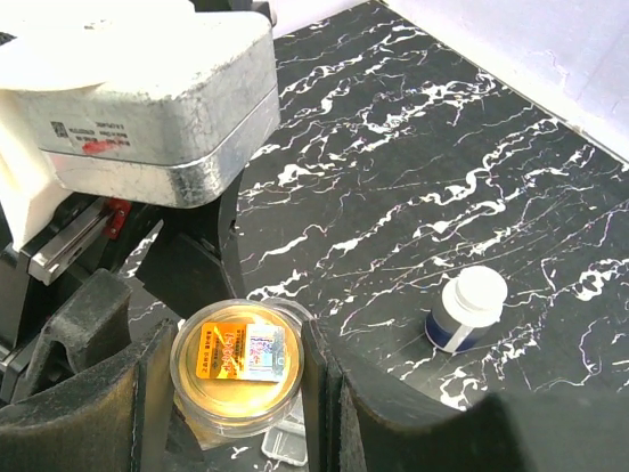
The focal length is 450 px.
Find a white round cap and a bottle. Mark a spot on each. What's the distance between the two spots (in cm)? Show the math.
White round cap: at (481, 291), depth ≈ 36.2 cm
Bottle: at (467, 308), depth ≈ 36.7 cm
Difference across the image ≈ 1.7 cm
Depth difference = 36.7 - 36.2 = 0.5 cm
Total distance = √(difference across the image² + depth difference²) = √(1.7² + 0.5²) = 1.8 cm
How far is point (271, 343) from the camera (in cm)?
13.2
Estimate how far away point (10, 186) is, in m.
0.10
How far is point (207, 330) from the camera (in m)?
0.14
